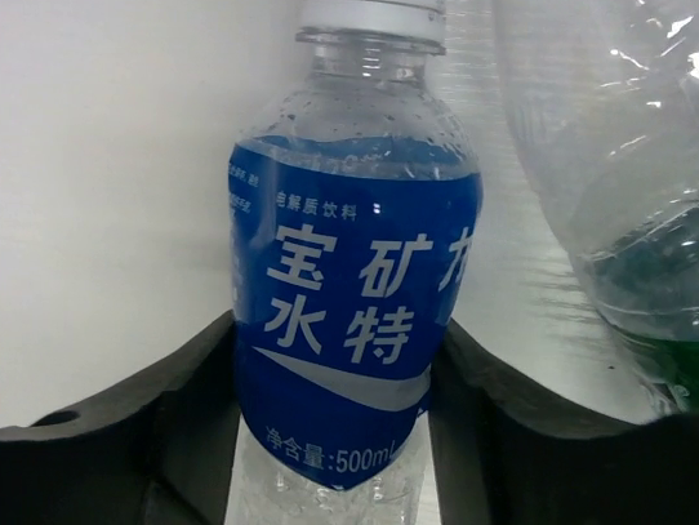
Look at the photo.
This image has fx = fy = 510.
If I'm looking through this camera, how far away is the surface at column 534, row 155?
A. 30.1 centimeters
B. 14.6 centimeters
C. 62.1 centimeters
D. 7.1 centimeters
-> B
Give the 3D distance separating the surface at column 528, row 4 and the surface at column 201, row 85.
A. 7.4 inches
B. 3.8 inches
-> B
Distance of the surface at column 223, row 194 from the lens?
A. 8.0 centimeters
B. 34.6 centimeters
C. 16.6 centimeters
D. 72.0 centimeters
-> C
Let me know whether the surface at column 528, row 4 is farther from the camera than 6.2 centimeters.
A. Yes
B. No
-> A
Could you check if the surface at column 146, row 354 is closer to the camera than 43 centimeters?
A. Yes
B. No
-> A
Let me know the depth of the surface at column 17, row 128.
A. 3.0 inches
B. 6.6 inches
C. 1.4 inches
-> B
